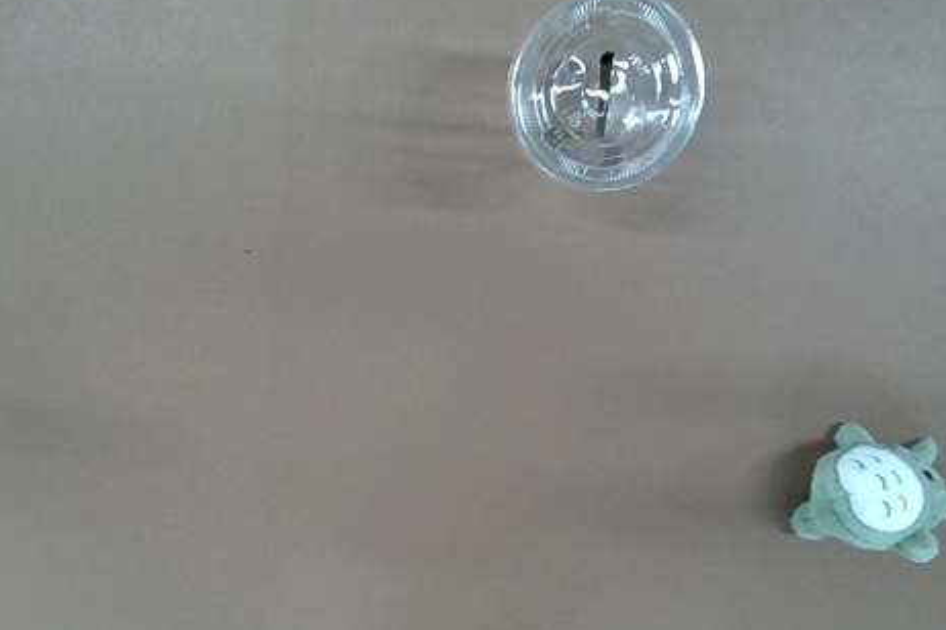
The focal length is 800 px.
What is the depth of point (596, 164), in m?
0.41
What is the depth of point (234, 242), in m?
0.58
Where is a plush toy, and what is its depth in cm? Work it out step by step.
Position in the image: (879, 496)
Edges: (868, 549), (890, 445)
Size in pixels = sqrt((890 - 868)^2 + (549 - 445)^2) = 106 px
Physical size: about 7.5 cm
Depth = focal length * physical size / size in pixels = 800 * 7.5 / 106 = 56.6 cm
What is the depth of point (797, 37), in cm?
51.7
